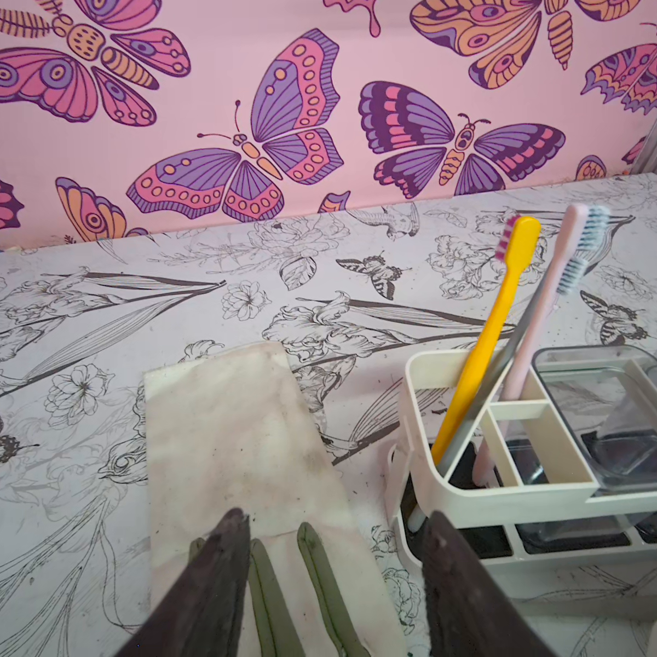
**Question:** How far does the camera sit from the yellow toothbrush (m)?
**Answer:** ~0.181 metres.

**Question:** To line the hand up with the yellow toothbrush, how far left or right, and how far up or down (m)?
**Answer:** Right 0.088 metres; up 0.037 metres.

